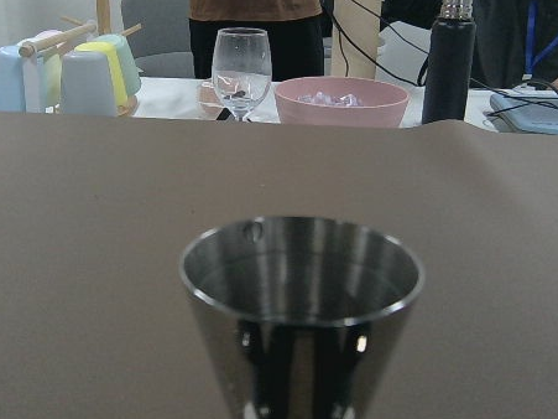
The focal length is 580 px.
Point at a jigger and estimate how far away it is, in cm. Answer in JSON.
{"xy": [301, 300], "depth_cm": 13.9}
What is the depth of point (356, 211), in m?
0.44
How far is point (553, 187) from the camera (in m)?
0.49
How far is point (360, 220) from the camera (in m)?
0.43
